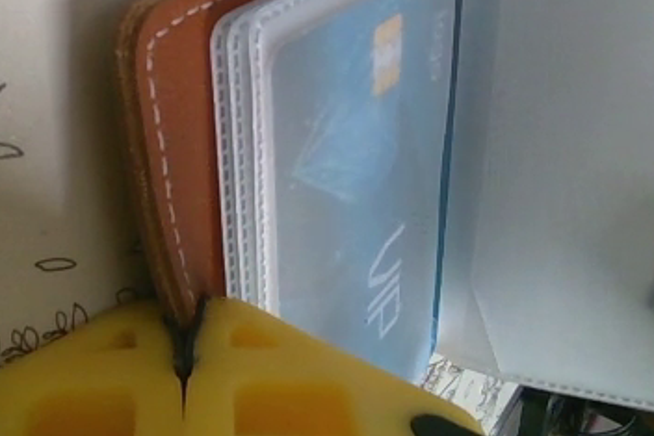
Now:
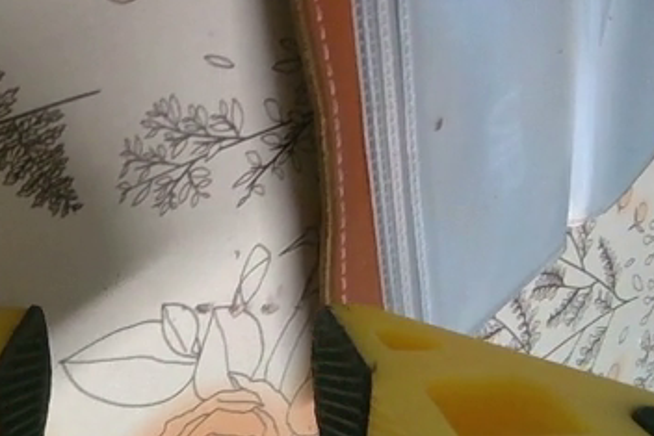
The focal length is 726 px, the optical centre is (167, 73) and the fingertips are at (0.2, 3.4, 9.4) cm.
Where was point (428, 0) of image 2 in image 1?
[311, 164]
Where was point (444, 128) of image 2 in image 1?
[322, 292]
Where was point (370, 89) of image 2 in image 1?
[238, 275]
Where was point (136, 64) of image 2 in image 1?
out of view
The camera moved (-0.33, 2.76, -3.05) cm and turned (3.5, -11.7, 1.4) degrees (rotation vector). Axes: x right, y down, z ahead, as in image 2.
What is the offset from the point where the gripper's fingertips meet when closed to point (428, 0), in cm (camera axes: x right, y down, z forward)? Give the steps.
In image 1: (311, 164)
Lens distortion: small
Without the rotation = (311, 164) rotated by (-3.5, 11.7, -1.4) degrees = (479, 211)
Disparity in y = 211 - 0 = 211 px
Pixels from centre = 211 - 73 = 138 px
Depth = (focal length * move down - pixels from centre * move ahead) / disparity = (726 * 2.76 - 138 * (-3.05)) / 211 = (2003.76 - (-420.9)) / 211 = 2424.66 / 211 = 11.5 cm
Right of the camera = (x - centre x) * depth / focal length = (428 - 167) * 11.5 / 726 = 4.1 cm
Down from the camera = (y - centre y) * depth / focal length = (0 - 73) * 11.5 / 726 = -1.2 cm
Offset = (right, down, depth) - fingertips = (4.1, -1.2, 11.5) - (0.2, 3.4, 9.4) = (3.9, -4.6, 2.1) cm
Between the fingers? no
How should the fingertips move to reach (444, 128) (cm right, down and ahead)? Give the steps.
In image 1: (322, 292)
Lens distortion: small
Without the rotation = (322, 292) rotated by (-3.5, 11.7, -1.4) degrees = (498, 353)
Disparity in y = 353 - 128 = 225 px
Pixels from centre = 353 - 73 = 280 px
Depth = (focal length * move down - pixels from centre * move ahead) / disparity = (726 * 2.76 - 280 * (-3.05)) / 225 = (2003.76 - (-854)) / 225 = 2857.76 / 225 = 12.7 cm
Right of the camera = (x - centre x) * depth / focal length = (444 - 167) * 12.7 / 726 = 4.8 cm
Down from the camera = (y - centre y) * depth / focal length = (128 - 73) * 12.7 / 726 = 1.0 cm
Offset = (right, down, depth) - fingertips = (4.8, 1.0, 12.7) - (0.2, 3.4, 9.4) = (4.6, -2.4, 3.3) cm
Between the fingers? no
